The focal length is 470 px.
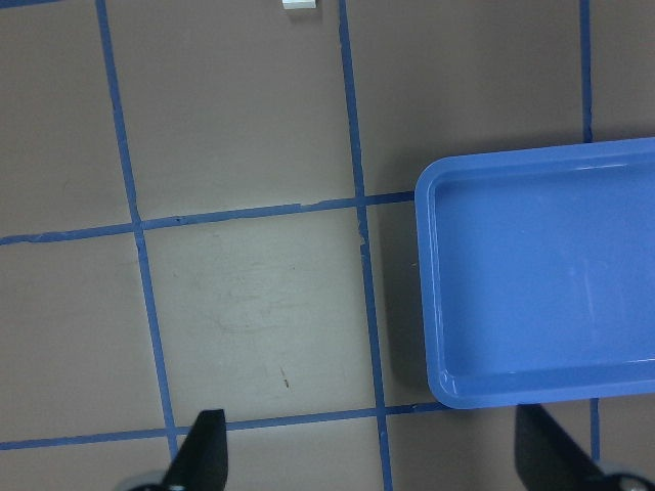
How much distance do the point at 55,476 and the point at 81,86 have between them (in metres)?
0.443

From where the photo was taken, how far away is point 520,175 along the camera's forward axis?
49.7 centimetres

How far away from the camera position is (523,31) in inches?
18.87

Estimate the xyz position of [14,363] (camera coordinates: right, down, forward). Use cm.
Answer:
(-35.5, 13.1, 53.2)

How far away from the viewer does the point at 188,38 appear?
0.482 meters

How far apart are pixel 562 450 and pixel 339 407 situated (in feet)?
1.449

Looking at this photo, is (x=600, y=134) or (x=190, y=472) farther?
(x=600, y=134)

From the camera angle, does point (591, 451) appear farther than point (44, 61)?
Yes

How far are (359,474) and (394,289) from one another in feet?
0.723

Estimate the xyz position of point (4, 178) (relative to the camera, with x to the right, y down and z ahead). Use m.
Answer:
(-0.346, -0.073, 0.503)

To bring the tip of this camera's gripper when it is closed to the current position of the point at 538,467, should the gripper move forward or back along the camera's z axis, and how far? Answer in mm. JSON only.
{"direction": "back", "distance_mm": 31}

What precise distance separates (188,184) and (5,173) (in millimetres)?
195

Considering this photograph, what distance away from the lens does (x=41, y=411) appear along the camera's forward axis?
54.0 cm

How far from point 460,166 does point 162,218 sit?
0.314 meters

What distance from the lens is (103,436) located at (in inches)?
21.41

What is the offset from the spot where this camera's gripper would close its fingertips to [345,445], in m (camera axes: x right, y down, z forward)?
(0.005, 0.169, 0.382)

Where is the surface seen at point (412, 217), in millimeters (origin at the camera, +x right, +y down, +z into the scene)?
(88, -32, 506)

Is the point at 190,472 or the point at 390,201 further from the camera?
the point at 390,201

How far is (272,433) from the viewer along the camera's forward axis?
1.776 feet

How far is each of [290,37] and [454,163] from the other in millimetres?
209

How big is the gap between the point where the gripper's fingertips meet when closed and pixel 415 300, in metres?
0.367

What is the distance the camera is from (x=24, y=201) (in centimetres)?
50.6

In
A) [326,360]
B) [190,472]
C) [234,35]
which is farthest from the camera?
[326,360]

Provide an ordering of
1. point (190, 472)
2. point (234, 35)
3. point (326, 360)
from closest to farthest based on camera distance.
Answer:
1. point (190, 472)
2. point (234, 35)
3. point (326, 360)

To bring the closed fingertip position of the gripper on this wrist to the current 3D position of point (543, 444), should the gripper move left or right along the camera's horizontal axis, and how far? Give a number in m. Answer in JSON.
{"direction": "right", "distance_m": 0.044}

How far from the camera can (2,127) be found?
1.626 feet

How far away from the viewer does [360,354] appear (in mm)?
527
